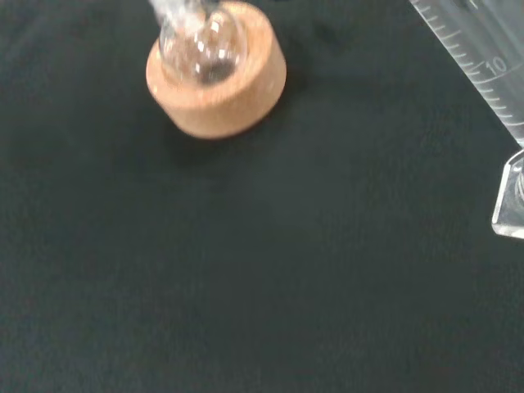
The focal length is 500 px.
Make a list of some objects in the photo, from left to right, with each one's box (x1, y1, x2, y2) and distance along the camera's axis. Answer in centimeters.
1. round cork stand: [146, 2, 287, 139], 27.7 cm
2. clear glass flask: [151, 0, 247, 88], 27.0 cm

